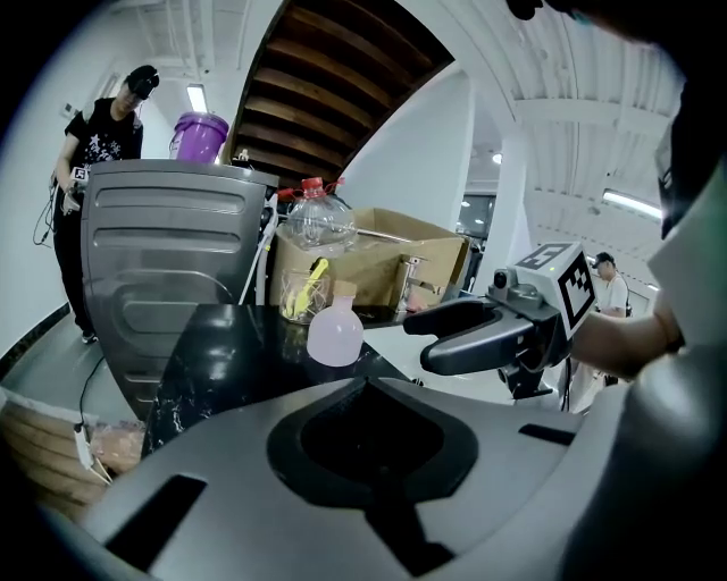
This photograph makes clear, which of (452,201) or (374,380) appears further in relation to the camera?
(452,201)

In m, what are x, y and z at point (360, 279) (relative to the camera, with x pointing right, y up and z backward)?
(-0.007, 0.030, -0.480)

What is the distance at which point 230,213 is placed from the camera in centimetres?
33.2

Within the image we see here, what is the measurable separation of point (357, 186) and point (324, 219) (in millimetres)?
1601

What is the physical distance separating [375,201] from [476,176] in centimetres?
297.9

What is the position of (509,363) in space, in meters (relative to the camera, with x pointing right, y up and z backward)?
(0.119, -0.060, -0.108)

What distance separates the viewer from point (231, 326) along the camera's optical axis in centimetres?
23.3

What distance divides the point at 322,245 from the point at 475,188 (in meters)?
4.006

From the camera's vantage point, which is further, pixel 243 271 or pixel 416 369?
pixel 243 271

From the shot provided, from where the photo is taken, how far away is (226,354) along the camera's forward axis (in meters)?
0.174

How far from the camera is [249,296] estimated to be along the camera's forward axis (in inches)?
16.33

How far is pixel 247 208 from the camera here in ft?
1.151

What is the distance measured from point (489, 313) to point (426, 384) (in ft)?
0.470

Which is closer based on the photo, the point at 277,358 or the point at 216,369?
the point at 216,369

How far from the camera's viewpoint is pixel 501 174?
133.0 centimetres

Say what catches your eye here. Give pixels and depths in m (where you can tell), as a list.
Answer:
- person [105, 139]
- grey chair [170, 250]
- bottle [335, 335]: 0.208 m

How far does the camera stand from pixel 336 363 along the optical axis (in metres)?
0.211

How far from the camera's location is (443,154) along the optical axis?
99.2 centimetres
